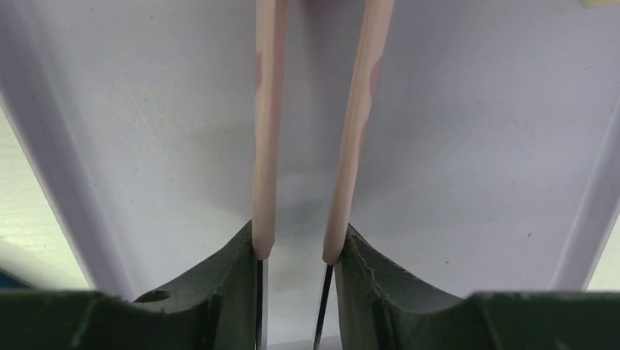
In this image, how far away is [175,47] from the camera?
0.115 metres

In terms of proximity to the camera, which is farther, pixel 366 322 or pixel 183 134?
pixel 183 134

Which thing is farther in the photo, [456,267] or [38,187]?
[456,267]

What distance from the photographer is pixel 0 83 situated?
0.109 m

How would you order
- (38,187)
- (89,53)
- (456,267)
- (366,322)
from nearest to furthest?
(366,322), (89,53), (38,187), (456,267)

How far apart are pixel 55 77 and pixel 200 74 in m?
0.045

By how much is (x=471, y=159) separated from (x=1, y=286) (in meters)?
0.198

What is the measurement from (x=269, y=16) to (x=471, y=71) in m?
0.078

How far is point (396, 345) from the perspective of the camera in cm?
5.3

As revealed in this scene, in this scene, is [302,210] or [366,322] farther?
[302,210]

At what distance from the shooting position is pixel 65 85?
0.379ft

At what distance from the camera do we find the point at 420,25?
0.121 m

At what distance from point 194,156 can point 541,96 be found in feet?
0.429

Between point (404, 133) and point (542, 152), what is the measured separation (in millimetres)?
61

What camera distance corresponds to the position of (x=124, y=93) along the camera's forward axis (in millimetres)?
119

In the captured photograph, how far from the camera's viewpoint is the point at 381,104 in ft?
0.435

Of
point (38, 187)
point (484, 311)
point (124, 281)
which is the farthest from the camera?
point (124, 281)

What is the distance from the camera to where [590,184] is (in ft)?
0.534

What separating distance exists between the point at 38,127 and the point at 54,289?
7.8 centimetres

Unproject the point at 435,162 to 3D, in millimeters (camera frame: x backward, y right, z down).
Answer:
(-147, 50, -5)

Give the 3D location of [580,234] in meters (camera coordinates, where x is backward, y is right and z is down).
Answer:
(-0.176, 0.129, 0.029)

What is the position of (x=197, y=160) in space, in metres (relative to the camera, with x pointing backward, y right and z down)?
(-0.134, -0.041, -0.005)

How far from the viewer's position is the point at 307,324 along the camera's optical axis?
0.184m
